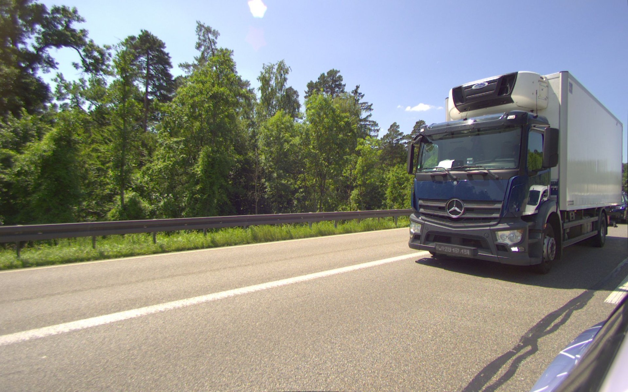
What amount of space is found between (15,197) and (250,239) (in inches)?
662

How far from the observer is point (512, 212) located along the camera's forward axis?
558cm

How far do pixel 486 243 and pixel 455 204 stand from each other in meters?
0.85

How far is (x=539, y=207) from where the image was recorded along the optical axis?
19.3ft

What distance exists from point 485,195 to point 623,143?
9.09 metres

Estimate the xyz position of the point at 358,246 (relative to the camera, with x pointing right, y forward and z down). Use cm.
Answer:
(136, 907, 145)

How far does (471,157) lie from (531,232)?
165 cm

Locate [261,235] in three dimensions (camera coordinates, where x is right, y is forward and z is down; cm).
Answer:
(-150, 1012, 131)

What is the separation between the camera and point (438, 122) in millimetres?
7214

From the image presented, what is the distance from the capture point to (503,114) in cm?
595

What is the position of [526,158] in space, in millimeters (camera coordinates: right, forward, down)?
(4175, 6269, -633)

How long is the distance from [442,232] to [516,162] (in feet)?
5.97

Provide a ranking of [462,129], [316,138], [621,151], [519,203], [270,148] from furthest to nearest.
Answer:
[270,148]
[316,138]
[621,151]
[462,129]
[519,203]

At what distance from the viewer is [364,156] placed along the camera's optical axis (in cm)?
3431

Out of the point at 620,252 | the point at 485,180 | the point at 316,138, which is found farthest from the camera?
the point at 316,138

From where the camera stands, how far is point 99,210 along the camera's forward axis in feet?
106

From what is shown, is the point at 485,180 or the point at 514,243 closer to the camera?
the point at 514,243

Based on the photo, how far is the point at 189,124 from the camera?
23.1 meters

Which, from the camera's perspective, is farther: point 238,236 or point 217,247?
point 238,236

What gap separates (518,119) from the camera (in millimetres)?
5817

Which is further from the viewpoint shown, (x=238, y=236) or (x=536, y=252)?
(x=238, y=236)

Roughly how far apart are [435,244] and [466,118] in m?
2.50

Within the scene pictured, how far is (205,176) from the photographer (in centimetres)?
1903
